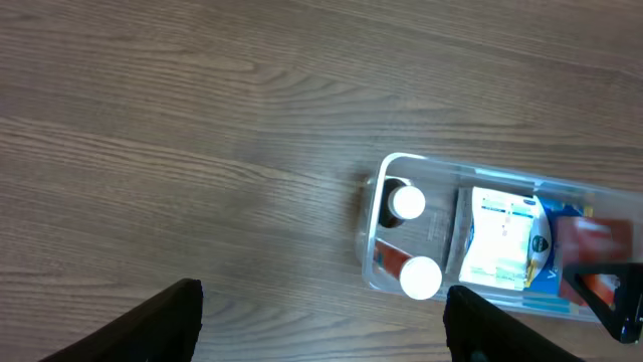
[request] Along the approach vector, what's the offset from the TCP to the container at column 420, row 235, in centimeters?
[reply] 26.5
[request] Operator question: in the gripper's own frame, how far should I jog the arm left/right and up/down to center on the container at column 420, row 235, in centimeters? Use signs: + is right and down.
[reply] +12.1, +16.6
